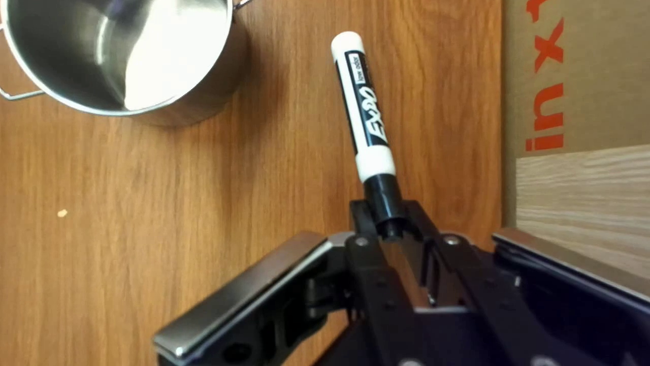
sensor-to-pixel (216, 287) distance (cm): 22.4
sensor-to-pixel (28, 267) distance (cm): 22.1
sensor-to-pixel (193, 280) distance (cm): 22.4
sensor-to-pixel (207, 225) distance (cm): 22.4
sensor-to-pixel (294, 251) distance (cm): 11.7
